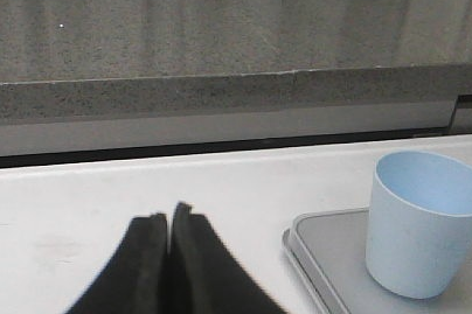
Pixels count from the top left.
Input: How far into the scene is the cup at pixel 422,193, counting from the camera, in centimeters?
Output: 40.7 centimeters
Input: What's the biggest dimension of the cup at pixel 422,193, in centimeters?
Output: 10.0 centimeters
